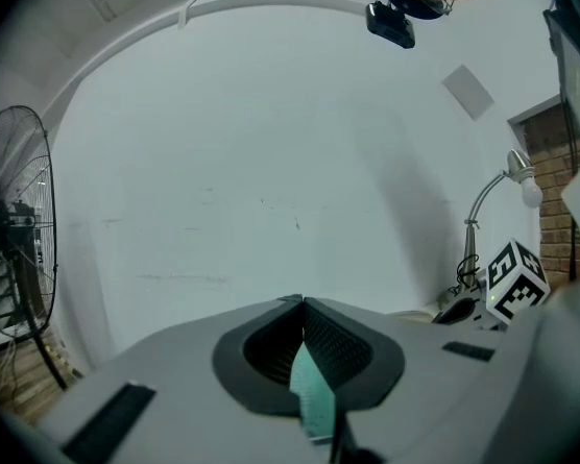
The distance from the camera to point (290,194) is 344 mm.
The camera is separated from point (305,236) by 348 mm.
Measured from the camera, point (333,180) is 343 mm away.
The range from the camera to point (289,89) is 329 mm.
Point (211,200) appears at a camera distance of 345 mm.
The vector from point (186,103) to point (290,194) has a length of 417 mm.
